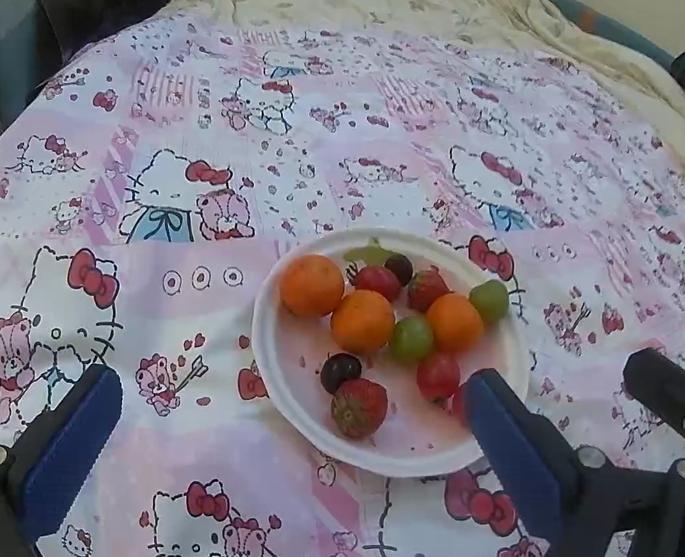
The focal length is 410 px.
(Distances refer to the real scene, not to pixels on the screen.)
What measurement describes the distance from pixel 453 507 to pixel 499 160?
382mm

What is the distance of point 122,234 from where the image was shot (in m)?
0.272

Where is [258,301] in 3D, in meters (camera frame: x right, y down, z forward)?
(-0.055, 0.016, 0.262)

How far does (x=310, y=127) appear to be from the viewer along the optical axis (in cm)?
43.9

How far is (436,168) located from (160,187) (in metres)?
0.283

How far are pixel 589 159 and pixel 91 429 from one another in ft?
2.116

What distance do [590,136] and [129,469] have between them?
750 mm

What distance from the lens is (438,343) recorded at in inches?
10.90

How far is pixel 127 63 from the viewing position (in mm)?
395

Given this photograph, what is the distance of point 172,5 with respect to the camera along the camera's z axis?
0.793 metres

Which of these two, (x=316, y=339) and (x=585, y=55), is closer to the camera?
(x=316, y=339)

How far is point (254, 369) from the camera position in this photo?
9.77 inches

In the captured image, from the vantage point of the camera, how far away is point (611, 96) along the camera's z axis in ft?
2.380

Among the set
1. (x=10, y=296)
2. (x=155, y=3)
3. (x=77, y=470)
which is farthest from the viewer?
(x=155, y=3)

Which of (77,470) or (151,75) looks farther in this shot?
(151,75)

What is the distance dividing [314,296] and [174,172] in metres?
0.196

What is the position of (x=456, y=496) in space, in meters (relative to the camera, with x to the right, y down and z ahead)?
(0.074, 0.135, 0.219)

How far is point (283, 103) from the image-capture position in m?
0.462

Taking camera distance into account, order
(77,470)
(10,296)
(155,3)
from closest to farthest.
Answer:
1. (77,470)
2. (10,296)
3. (155,3)

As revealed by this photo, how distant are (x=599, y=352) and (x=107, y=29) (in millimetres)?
1046

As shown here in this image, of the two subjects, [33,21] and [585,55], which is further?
[585,55]

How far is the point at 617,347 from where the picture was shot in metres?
0.307

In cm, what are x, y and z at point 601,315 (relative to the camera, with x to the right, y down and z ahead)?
(24.4, 3.7, 32.4)
